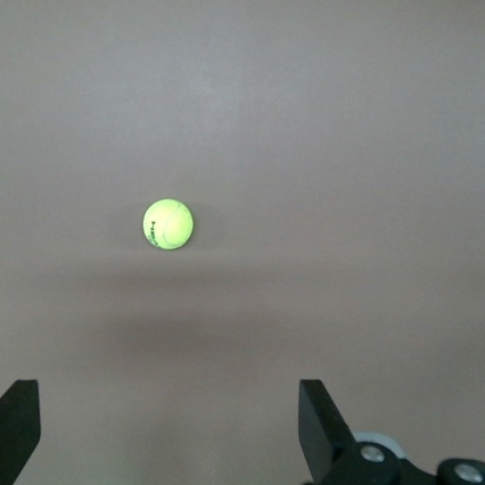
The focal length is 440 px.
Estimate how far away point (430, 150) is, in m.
0.610
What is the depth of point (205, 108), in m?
0.601
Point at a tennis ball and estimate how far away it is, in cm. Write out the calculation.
Location: (167, 218)
Opposite edges: (168, 199), (168, 249)
Size in the image = 249 - 199 = 50 px
Physical size: about 6.6 cm
Distance = focal length * physical size / size in the image = 440 * 6.6 / 50 = 58.1 cm
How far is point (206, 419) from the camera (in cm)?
65.6
